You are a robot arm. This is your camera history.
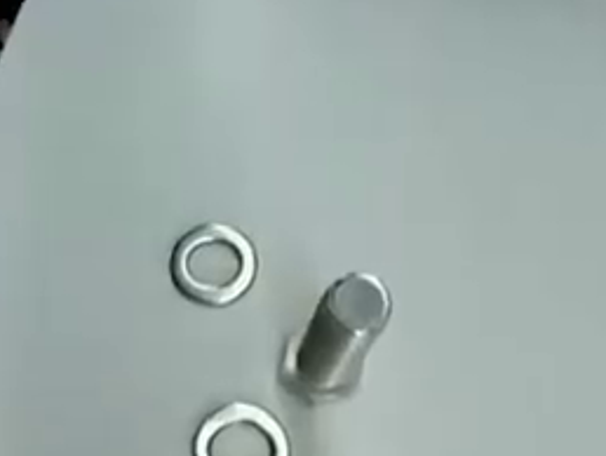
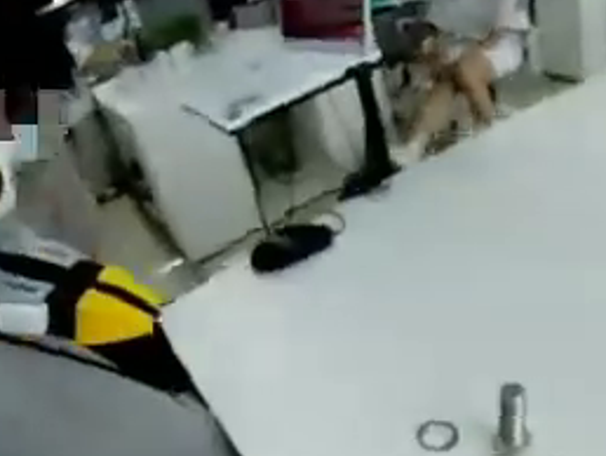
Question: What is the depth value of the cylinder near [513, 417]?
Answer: 304 millimeters

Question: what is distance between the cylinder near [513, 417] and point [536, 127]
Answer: 650 millimeters

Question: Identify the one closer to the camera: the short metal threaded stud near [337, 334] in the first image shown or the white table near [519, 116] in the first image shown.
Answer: The short metal threaded stud

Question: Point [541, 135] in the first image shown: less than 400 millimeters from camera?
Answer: Yes

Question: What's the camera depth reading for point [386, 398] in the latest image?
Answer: 410 millimeters

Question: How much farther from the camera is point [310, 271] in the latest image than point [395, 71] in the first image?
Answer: 322 millimeters

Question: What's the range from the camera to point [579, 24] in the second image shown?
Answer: 2956 millimeters

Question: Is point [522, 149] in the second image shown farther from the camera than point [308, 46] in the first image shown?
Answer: Yes

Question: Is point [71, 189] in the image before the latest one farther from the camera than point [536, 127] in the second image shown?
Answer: No

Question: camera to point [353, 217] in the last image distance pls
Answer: 698 millimeters

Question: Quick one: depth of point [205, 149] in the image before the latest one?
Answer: 238 millimeters

